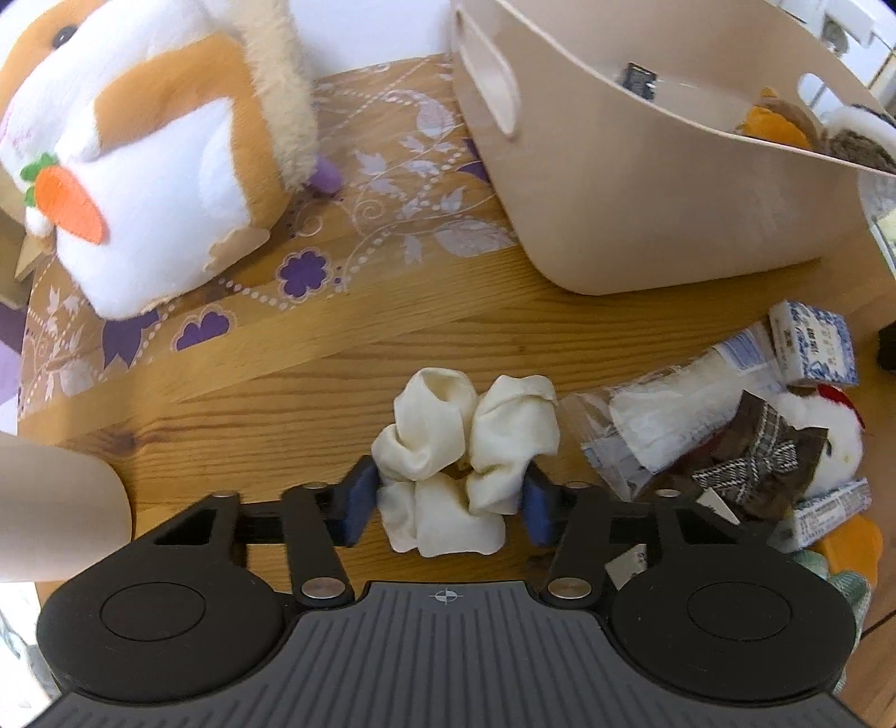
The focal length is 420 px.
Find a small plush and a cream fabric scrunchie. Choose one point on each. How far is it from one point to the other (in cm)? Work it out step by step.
Small plush: at (801, 418), depth ≈ 15.7 cm
Cream fabric scrunchie: at (434, 514), depth ≈ 12.4 cm
Offset across the image ≈ 18.6 cm
Depth offset = 15.7 - 12.4 = 3.3 cm
Straight-line distance = √(offset across the image² + depth offset²) = √(18.6² + 3.3²) = 18.9 cm
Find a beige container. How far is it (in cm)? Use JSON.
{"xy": [620, 190], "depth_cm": 11.0}
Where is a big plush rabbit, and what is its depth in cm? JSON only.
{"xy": [160, 132], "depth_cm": 9.7}
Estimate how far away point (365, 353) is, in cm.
17.6
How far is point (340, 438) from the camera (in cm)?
16.6
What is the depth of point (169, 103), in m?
0.093
